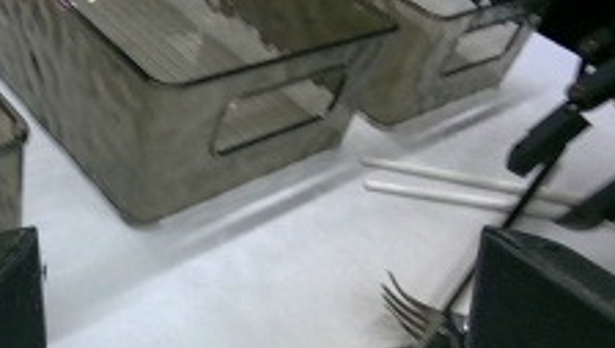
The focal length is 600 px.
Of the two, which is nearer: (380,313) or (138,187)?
(138,187)

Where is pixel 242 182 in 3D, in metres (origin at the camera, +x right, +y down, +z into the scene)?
(-0.033, 0.004, 0.297)

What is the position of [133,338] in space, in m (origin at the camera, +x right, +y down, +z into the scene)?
(-0.066, 0.062, 0.215)

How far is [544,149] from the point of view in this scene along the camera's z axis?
320 mm

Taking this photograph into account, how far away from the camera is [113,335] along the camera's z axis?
0.698ft

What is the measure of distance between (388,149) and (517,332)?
0.282 m

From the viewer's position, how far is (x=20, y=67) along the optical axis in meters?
0.283

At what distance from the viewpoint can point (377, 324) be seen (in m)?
0.260

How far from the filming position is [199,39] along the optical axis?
40.0 cm

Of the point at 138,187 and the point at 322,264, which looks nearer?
the point at 138,187

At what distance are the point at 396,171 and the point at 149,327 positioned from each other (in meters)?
0.184

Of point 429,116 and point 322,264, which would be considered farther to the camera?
point 429,116

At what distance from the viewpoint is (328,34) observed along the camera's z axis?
342 millimetres

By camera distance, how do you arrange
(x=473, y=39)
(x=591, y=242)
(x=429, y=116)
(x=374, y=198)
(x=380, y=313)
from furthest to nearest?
(x=429, y=116) > (x=473, y=39) > (x=591, y=242) > (x=374, y=198) > (x=380, y=313)

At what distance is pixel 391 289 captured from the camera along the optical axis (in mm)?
280

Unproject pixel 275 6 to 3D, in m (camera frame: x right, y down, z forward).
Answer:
(-0.020, -0.098, 0.362)

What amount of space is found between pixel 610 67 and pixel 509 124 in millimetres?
127

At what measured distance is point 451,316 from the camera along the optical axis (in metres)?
0.274

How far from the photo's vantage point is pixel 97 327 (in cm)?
21.3

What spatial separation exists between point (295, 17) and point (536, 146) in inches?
5.79

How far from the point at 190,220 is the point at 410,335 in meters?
0.109

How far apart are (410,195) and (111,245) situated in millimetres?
169

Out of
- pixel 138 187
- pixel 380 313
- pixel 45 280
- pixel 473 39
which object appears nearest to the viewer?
pixel 45 280
